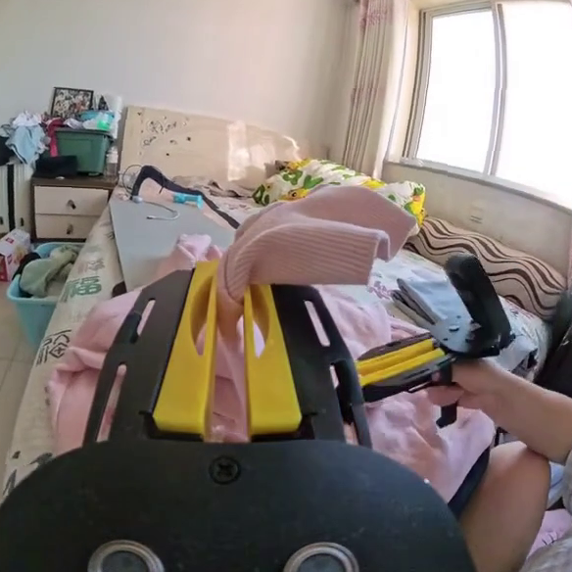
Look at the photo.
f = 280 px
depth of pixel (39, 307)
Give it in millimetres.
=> About 767 millimetres.
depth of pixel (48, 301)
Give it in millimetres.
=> About 774 millimetres.
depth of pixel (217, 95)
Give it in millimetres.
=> About 2359 millimetres.
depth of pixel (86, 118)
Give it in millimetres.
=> About 1593 millimetres.
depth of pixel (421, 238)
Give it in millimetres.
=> About 1934 millimetres.
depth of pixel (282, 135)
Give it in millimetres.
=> About 2900 millimetres.
